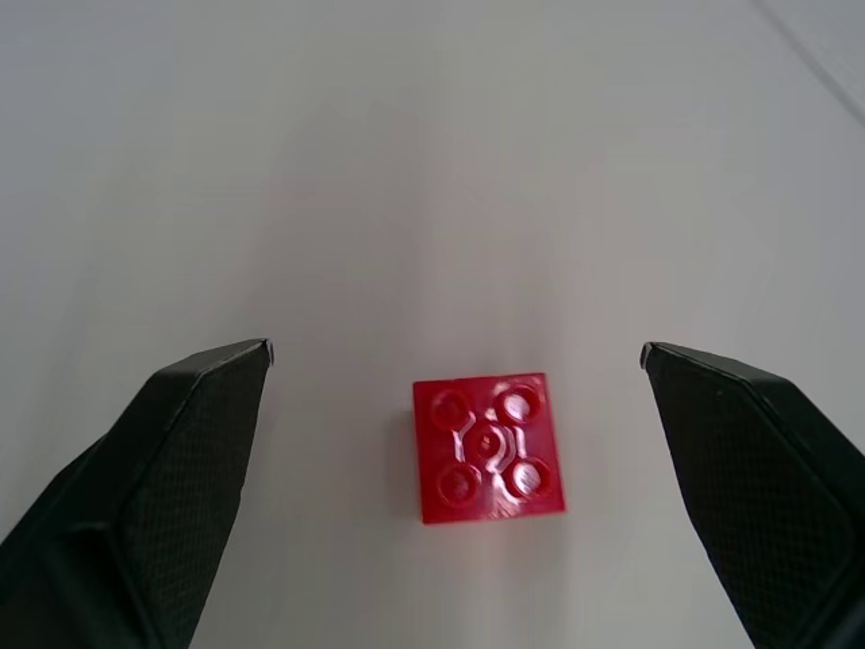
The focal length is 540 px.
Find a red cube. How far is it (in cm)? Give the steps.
Position in the image: (487, 448)
Edges: (482, 378), (493, 518)
Apparent size = √((493 - 482)² + (518 - 378)²) = 140 px
Physical size ≈ 3.0 cm
Depth = focal length · physical size / apparent size = 540 · 3.0 / 140 = 11.6 cm
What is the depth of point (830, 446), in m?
0.062
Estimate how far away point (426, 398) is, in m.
0.122
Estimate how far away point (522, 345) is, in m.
0.160
